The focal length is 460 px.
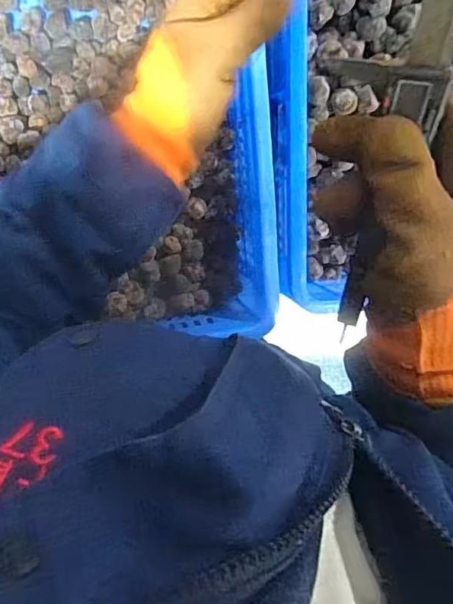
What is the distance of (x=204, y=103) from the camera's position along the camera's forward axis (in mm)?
296

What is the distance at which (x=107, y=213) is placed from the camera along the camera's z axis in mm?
290

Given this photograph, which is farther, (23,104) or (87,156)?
(23,104)

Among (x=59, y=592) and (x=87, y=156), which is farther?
(x=87, y=156)

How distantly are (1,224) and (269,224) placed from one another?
29.3 cm

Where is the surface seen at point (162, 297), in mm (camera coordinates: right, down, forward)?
(-80, -9, 545)

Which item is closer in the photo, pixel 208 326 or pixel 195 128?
pixel 195 128

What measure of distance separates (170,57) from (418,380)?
24.9cm

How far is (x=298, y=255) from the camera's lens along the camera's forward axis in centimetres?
51.9

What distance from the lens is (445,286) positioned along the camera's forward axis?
255 millimetres

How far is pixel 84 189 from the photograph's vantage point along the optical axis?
0.28 meters

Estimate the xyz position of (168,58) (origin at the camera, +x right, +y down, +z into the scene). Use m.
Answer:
(-0.038, -0.162, 0.284)

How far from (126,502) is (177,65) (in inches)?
10.08

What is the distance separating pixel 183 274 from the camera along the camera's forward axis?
0.55 meters

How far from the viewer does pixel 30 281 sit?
0.29 meters

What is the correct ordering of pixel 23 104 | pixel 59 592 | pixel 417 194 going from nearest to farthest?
pixel 59 592
pixel 417 194
pixel 23 104

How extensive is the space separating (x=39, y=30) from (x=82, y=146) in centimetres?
27.2

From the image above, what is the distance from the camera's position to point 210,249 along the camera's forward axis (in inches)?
21.64

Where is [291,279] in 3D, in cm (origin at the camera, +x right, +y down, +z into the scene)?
(6.7, -2.9, 52.4)

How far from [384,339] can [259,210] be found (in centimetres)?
23.9

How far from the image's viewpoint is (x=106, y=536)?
134mm

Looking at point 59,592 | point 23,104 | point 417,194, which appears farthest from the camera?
point 23,104
